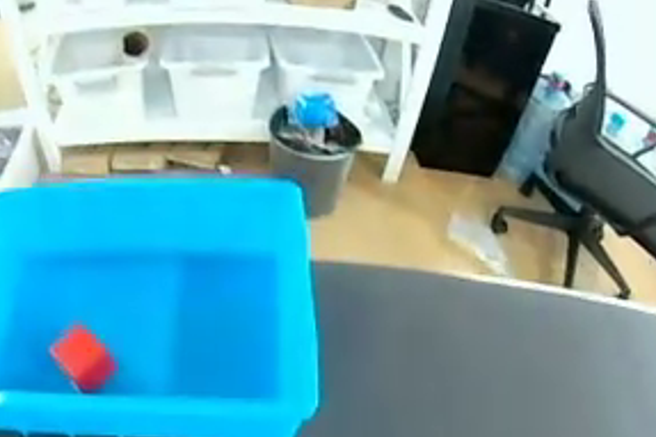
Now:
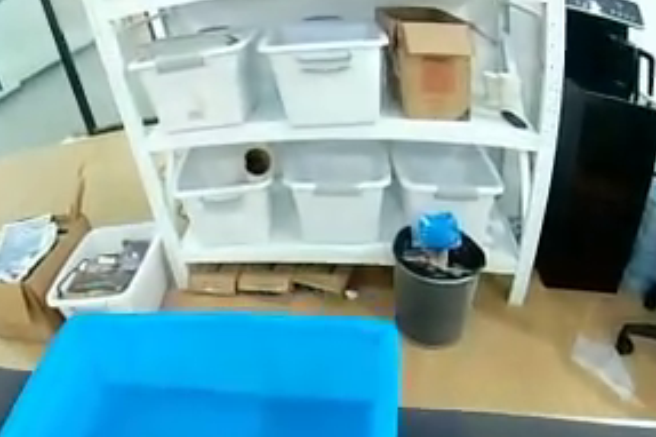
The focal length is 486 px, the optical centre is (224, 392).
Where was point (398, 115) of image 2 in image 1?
[283, 1]
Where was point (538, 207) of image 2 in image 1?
[417, 94]
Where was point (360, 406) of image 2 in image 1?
[272, 260]
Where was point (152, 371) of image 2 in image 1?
[74, 239]
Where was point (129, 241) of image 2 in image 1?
[0, 129]
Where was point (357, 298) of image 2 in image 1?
[231, 173]
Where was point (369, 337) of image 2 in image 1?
[280, 198]
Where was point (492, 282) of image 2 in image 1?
[367, 160]
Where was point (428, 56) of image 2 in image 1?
out of view
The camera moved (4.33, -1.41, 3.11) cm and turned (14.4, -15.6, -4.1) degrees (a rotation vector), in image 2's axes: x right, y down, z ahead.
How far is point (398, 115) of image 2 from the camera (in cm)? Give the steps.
Same point in image 1: (283, 1)
Lens distortion: too large to triangulate
Depth ≈ 99.7 cm
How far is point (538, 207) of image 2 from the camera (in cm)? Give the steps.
Same point in image 1: (417, 94)
Lens distortion: too large to triangulate
Depth ≈ 103.4 cm
